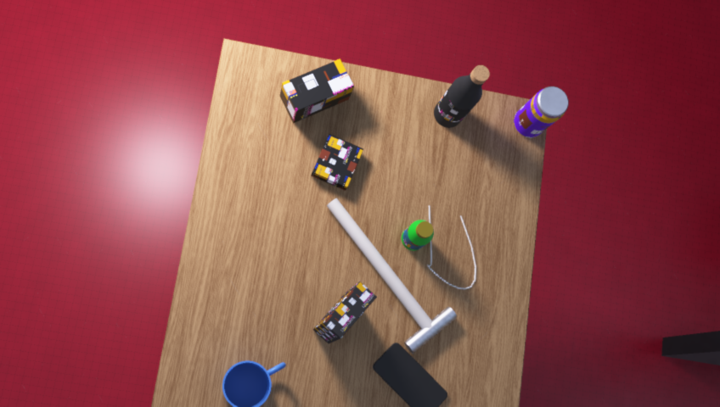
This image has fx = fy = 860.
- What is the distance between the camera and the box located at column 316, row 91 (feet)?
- Close to 5.3 feet.
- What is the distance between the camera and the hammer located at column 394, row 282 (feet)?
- Close to 5.3 feet.
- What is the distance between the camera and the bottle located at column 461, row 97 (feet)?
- Close to 5.2 feet.
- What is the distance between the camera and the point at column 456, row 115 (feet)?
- Close to 5.4 feet.
